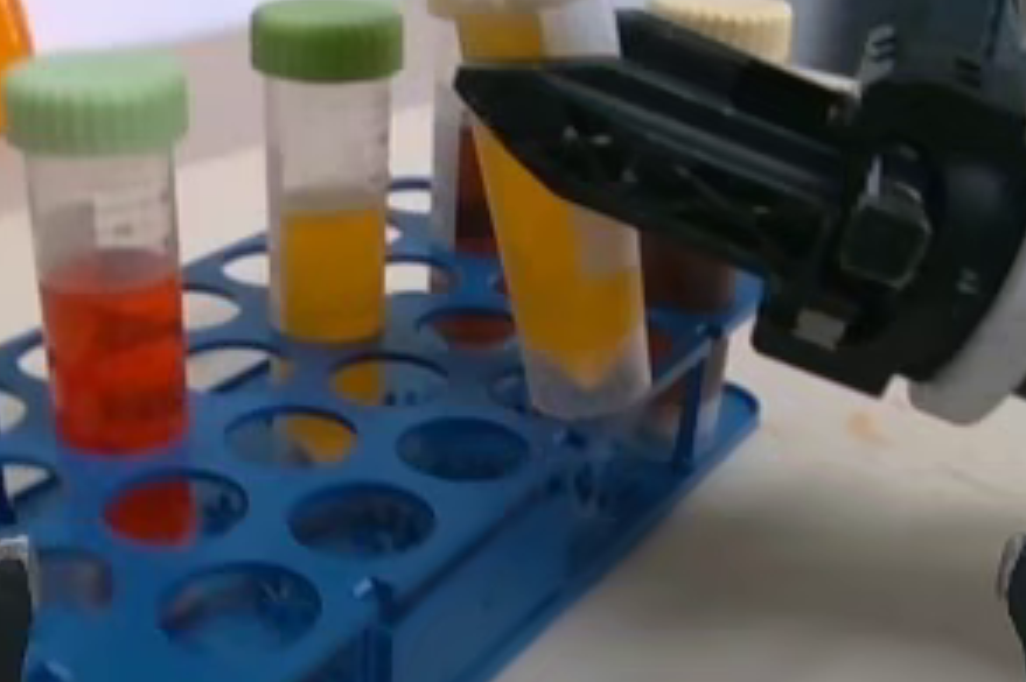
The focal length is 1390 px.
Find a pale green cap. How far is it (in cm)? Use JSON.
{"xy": [309, 40], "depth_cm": 29.0}
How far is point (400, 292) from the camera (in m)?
0.377
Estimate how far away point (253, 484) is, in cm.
27.1
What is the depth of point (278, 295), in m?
0.331
